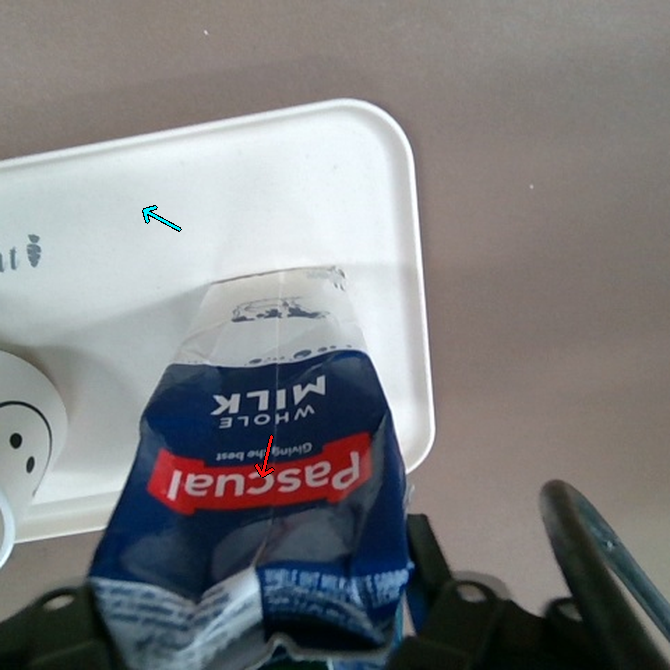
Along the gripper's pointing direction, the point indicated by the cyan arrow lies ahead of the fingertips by 11.8 cm.
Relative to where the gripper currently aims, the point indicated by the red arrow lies 0.2 cm left and 3.0 cm up.
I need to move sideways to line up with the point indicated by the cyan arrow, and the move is 7.3 cm left.
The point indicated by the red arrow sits 13.1 cm from the camera.
